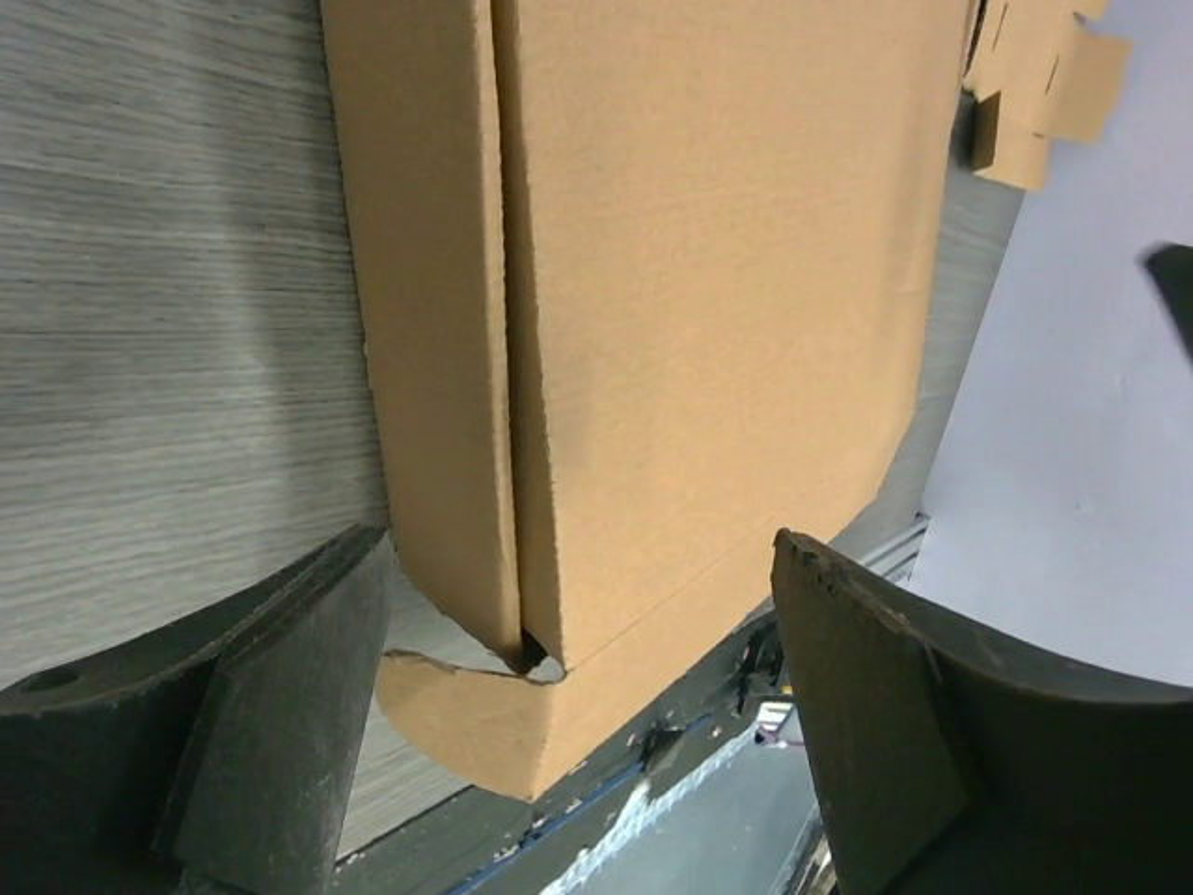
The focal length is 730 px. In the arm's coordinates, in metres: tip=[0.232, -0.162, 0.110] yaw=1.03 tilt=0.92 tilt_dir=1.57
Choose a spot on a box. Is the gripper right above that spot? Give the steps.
Box: at (644, 224)
Going straight down, the gripper lands at: (328, 415)
Error right in the picture ≈ 0.052 m
Error up in the picture ≈ 0.053 m
Picture right, in the arm's axes = (cos(yaw), sin(yaw)) = (cos(1.03), sin(1.03)) = (0.515, 0.857)
Picture up, in the arm's axes = (-sin(yaw), cos(yaw)) = (-0.857, 0.515)
Move = error right × picture right + error up × picture up = 0.052 × (0.515, 0.857) + 0.053 × (-0.857, 0.515) = (-0.019, 0.072) m
Goal = tip + move = (0.232, -0.162) + (-0.019, 0.072) = (0.213, -0.090) m
Distance to move = √((-0.019)² + 0.072²) = 0.074 m
Lined up (within 0.02 m)? 0.074 ≥ 0.02, so no
